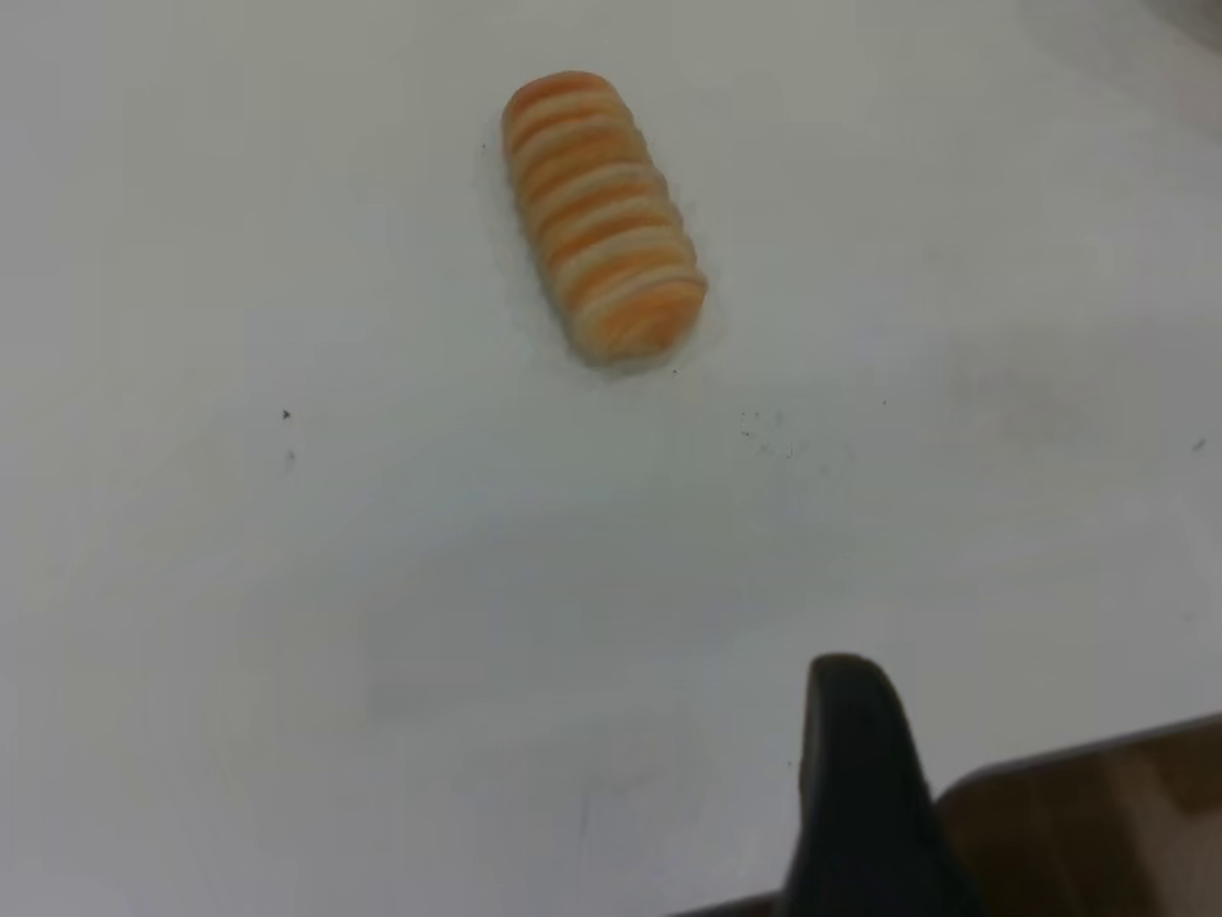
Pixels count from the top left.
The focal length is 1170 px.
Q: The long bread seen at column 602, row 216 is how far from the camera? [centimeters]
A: 44.6 centimeters.
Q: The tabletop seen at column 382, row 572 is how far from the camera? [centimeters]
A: 42.2 centimeters.
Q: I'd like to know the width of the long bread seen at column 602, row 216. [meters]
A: 0.058 meters.
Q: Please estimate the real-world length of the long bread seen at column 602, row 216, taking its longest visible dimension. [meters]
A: 0.124 meters.
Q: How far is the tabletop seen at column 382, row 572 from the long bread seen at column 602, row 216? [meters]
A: 0.157 meters.
